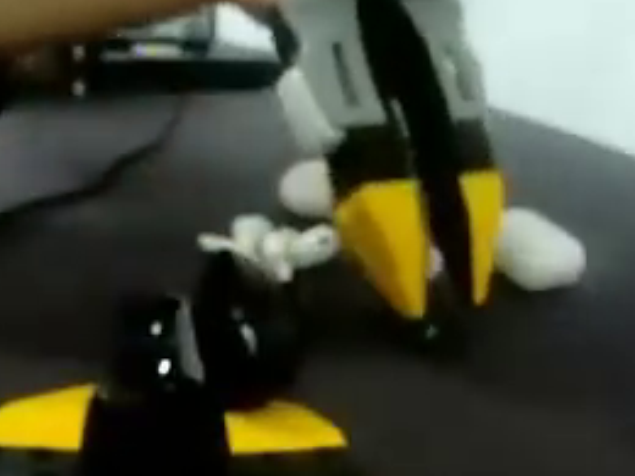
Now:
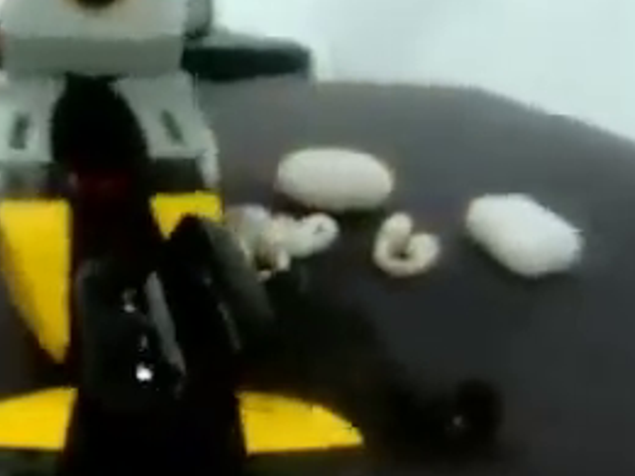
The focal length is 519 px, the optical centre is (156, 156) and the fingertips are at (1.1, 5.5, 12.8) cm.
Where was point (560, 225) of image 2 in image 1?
[566, 239]
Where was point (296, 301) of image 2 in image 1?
[297, 309]
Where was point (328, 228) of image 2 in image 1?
[332, 239]
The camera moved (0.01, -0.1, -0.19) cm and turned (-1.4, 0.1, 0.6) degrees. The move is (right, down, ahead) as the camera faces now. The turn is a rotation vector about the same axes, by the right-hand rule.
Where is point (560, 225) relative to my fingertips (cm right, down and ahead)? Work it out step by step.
Match in image 1: (566, 239)
Lens distortion: too large to triangulate
Depth by eye: about 18.5 cm
Right of the camera: about 18.8 cm
Down from the camera: about 3.2 cm
From the fingertips = (right, down, depth) - fingertips = (18.8, 3.2, 18.5) - (1.1, 5.5, 12.8) = (17.7, -2.3, 5.7) cm
Between the fingers? no
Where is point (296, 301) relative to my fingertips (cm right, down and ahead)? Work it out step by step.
Match in image 1: (297, 309)
Lens distortion: small
Without the rotation = (297, 309) rotated by (1.4, -0.1, -0.6) degrees = (297, 294)
Parallax in y = 294 - 301 = -7 px, too small to triangulate
Depth by eye: about 18.4 cm
Right of the camera: about 5.3 cm
Down from the camera: about 5.5 cm
From the fingertips = (right, down, depth) - fingertips = (5.3, 5.5, 18.4) - (1.1, 5.5, 12.8) = (4.2, 0.0, 5.6) cm
Between the fingers? no
